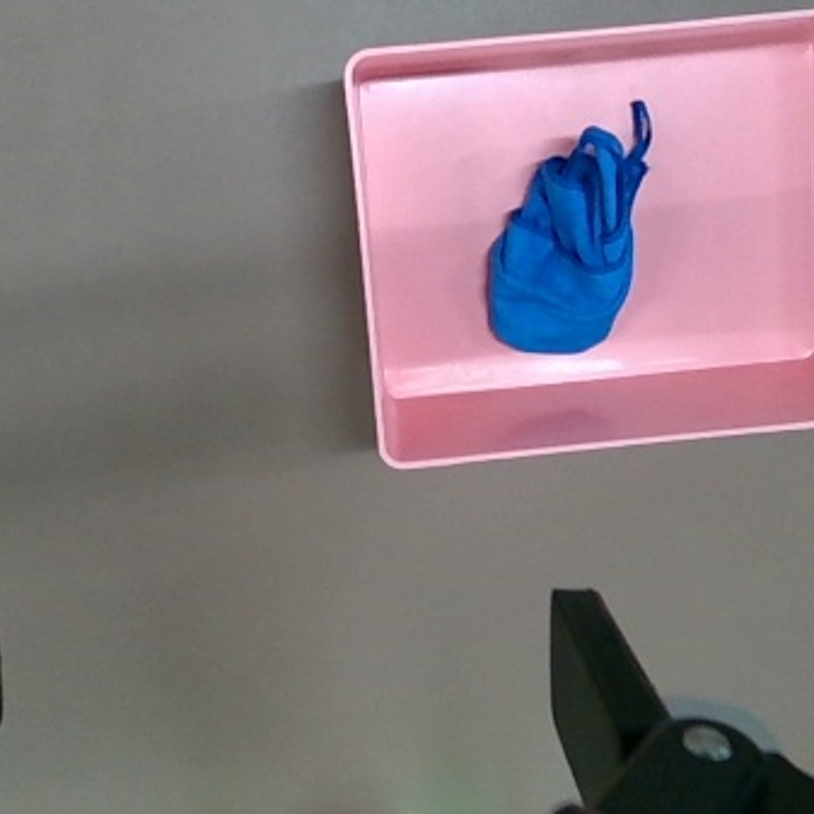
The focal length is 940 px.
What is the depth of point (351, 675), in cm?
68.0
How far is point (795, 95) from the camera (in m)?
0.610
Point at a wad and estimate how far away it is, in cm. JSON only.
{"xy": [566, 264], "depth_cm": 60.2}
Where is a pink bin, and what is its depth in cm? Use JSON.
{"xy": [394, 264], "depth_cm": 62.7}
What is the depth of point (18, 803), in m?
0.694
